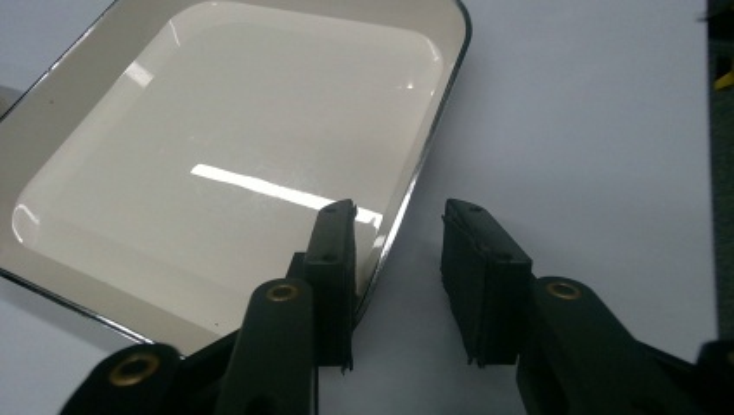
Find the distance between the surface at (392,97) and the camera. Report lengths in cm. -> about 14.5 centimetres
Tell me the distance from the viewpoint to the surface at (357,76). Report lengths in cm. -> about 15.3 centimetres
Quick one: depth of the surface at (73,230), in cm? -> about 13.4 centimetres
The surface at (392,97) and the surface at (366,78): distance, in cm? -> about 1.5 centimetres
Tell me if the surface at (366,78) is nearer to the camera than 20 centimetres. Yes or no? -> yes
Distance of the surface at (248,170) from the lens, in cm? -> about 13.9 centimetres
